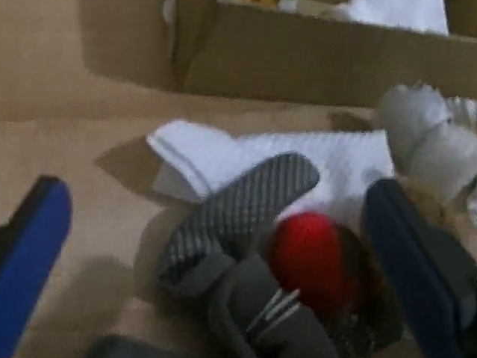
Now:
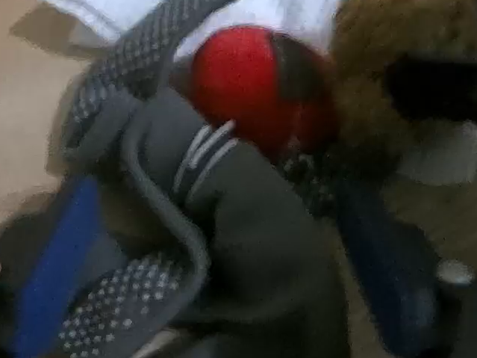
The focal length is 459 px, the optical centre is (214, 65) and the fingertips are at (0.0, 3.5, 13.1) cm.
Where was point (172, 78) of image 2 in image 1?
[259, 246]
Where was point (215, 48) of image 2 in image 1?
[296, 230]
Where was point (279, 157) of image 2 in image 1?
[330, 319]
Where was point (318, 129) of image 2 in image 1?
[361, 301]
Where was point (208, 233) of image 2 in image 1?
out of view
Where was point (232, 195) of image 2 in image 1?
[294, 345]
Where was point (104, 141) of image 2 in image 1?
[201, 286]
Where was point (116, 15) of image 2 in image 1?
[212, 176]
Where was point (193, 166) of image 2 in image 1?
[267, 318]
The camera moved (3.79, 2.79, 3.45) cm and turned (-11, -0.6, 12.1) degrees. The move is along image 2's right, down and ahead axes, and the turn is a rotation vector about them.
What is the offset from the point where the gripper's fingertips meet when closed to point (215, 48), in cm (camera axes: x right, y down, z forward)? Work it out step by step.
Same point in image 1: (296, 230)
Lens distortion: noticeable, but triangulation still works here
Corrected for the turn = (296, 230) rotated by (11, 0.6, -12.1) degrees = (320, 117)
Parallax in x = 320 - 215 = 105 px
Pixels from centre = 320 - 214 = 106 px
Depth = (focal length × move right - pixels from centre × move ahead) / parallax = (459 × 3.79 - 106 × 3.45) / 105 = (1739.61 - 365.7) / 105 = 1373.91 / 105 = 13.1 cm
Right of the camera = (x - centre x) × depth / focal length = (215 - 214) × 13.1 / 459 = 0.0 cm
Down from the camera = (y - centre y) × depth / focal length = (48 - 65) × 13.1 / 459 = -0.5 cm
From the fingertips = (right, down, depth) - fingertips = (0.0, -0.5, 13.1) - (0.0, 3.5, 13.1) = (0.0, -4.0, 0.0) cm
Between the fingers? no
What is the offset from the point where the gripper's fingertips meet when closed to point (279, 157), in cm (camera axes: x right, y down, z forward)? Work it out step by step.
Same point in image 1: (330, 319)
Lens distortion: too large to triangulate
Depth by eye ≈ 12.7 cm
Right of the camera = (x - centre x) × depth / focal length = (279 - 214) × 12.7 / 459 = 1.8 cm
Down from the camera = (y - centre y) × depth / focal length = (157 - 65) × 12.7 / 459 = 2.5 cm
From the fingertips = (right, down, depth) - fingertips = (1.8, 2.5, 12.7) - (0.0, 3.5, 13.1) = (1.8, -1.0, -0.4) cm
Between the fingers? yes
